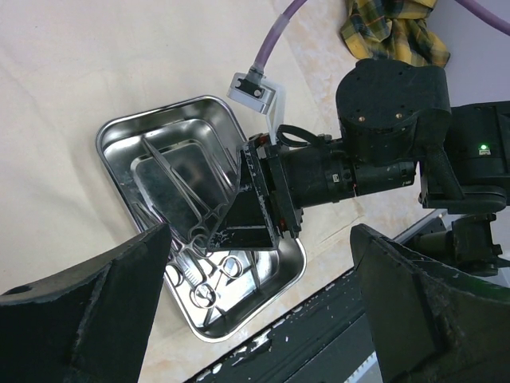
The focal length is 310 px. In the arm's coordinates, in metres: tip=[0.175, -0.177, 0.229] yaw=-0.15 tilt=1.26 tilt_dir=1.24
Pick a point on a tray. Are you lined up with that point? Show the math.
Tray: pixel (169, 155)
Spot straight below the gripper: (161, 270)
Error right in the image ~ -0.006 m (measured parallel to the ground, though from here the point appears right of the landing spot)
Error up in the image ~ 0.129 m
Image right, in the arm's axes = (cos(yaw), sin(yaw)) = (cos(-0.15), sin(-0.15)) = (0.989, -0.149)
Image up, in the arm's axes = (-sin(yaw), cos(yaw)) = (0.149, 0.989)
Move = error right * image right + error up * image up = -0.006 * (0.989, -0.149) + 0.129 * (0.149, 0.989) = (0.013, 0.128) m
Target = tip + move = (0.175, -0.177) + (0.013, 0.128) = (0.188, -0.049) m
Distance to move = sqrt(0.013**2 + 0.128**2) = 0.129 m
Lined up (within 0.02 m)? 0.129 >= 0.02, so no
